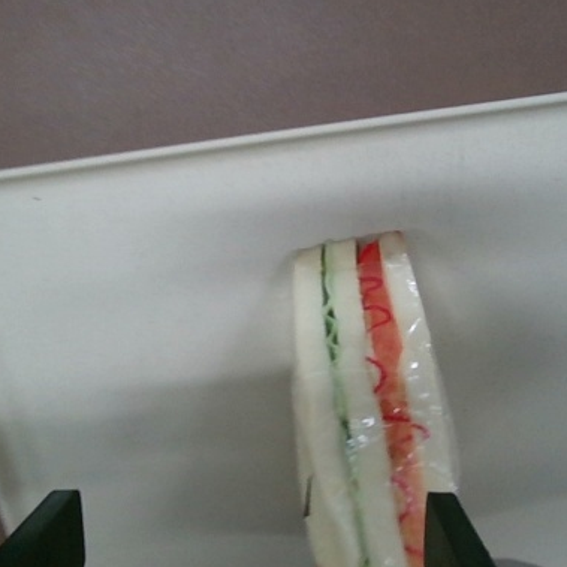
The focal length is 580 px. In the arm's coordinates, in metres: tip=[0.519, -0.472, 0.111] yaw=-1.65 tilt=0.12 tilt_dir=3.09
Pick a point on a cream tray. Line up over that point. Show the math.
Cream tray: pixel (118, 322)
Going straight down, the gripper lands at: (272, 361)
Offset right in the image ≈ -0.069 m
Offset up in the image ≈ 0.020 m
Image right, in the arm's axes = (cos(yaw), sin(yaw)) = (cos(-1.65), sin(-1.65)) = (-0.079, -0.997)
Image up, in the arm's axes = (-sin(yaw), cos(yaw)) = (0.997, -0.079)
Move = offset right × image right + offset up × image up = -0.069 × (-0.079, -0.997) + 0.020 × (0.997, -0.079) = (0.025, 0.067) m
Target = tip + move = (0.519, -0.472) + (0.025, 0.067) = (0.544, -0.405) m
Distance to move = √(0.025² + 0.067²) = 0.072 m
Lined up before moving (within 0.02 m)? 0.072 ≥ 0.02, so no
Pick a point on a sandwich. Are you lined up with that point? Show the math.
Sandwich: pixel (359, 440)
Going straight down, the gripper lands at: (272, 361)
Offset right in the image ≈ 0.032 m
Offset up in the image ≈ -0.002 m
Image right, in the arm's axes = (cos(yaw), sin(yaw)) = (cos(-1.65), sin(-1.65)) = (-0.079, -0.997)
Image up, in the arm's axes = (-sin(yaw), cos(yaw)) = (0.997, -0.079)
Move = offset right × image right + offset up × image up = 0.032 × (-0.079, -0.997) + (-0.002) × (0.997, -0.079) = (-0.005, -0.032) m
Target = tip + move = (0.519, -0.472) + (-0.005, -0.032) = (0.514, -0.504) m
Distance to move = √((-0.005)² + (-0.032)²) = 0.032 m
Lined up (within 0.02 m)? 0.032 ≥ 0.02, so no
